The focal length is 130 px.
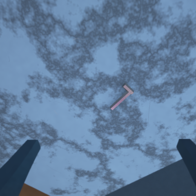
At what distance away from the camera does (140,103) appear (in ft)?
0.741

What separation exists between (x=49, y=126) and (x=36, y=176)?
17.2 cm

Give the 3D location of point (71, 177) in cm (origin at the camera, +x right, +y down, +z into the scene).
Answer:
(-6.6, 19.8, 33.3)

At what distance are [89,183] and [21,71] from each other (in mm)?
309

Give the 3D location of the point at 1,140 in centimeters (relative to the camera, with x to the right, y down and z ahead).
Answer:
(-19.7, 8.7, 28.1)

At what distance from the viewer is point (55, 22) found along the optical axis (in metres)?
0.175

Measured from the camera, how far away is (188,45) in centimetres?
17.9

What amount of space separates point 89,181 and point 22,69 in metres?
0.303

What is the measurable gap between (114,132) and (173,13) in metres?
0.211

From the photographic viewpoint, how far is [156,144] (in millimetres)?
271

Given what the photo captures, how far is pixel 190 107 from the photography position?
225 mm

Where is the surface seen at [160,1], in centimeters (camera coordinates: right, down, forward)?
(7.7, -11.9, 15.8)

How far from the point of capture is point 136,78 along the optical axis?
0.205m

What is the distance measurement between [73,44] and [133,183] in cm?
203.8

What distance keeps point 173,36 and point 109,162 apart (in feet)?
0.910

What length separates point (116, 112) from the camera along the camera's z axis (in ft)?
0.777

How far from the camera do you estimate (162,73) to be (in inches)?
7.83

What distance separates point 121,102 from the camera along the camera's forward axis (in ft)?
0.744
